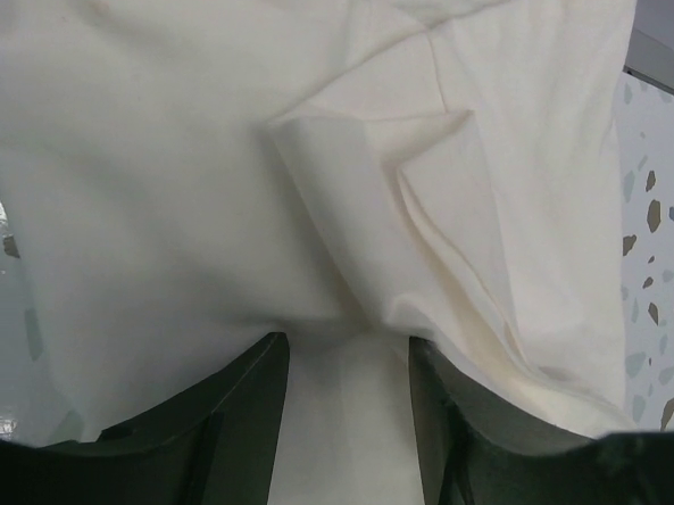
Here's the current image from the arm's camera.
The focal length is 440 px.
Please estimate the fingertips' distance from the off-white cloth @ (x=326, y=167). In meters, please.
Approx. 0.06 m
